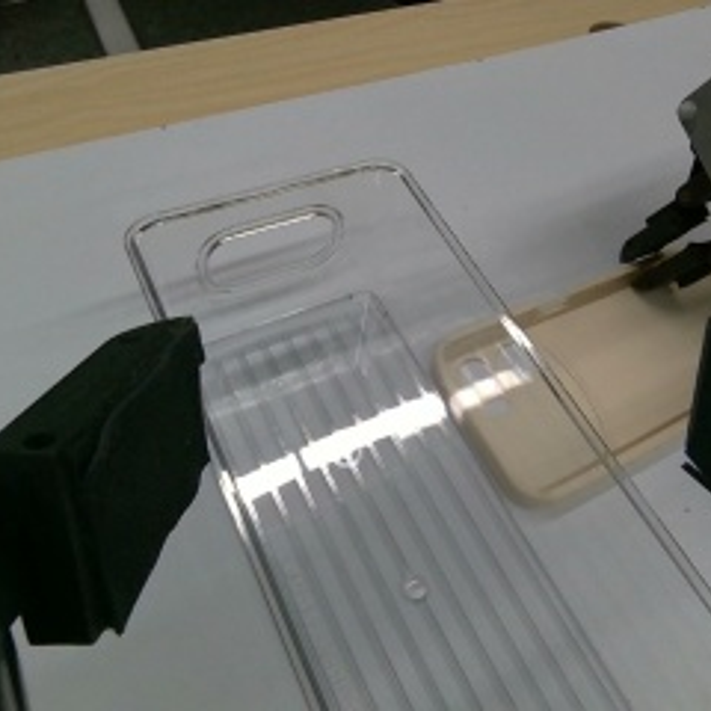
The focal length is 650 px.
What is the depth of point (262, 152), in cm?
33.4
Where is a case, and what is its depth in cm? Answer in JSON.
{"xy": [463, 599], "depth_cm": 22.5}
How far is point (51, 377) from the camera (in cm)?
25.0
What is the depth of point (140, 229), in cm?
20.2
